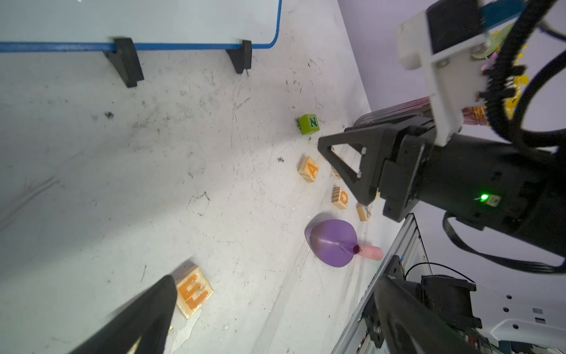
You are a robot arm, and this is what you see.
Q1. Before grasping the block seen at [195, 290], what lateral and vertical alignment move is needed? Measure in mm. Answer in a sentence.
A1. The horizontal and vertical correction to target the block seen at [195, 290] is 76 mm to the left and 82 mm down.

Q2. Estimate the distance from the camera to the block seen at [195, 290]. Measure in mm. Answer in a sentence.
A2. Relative to the camera, the block seen at [195, 290] sits at a depth of 181 mm.

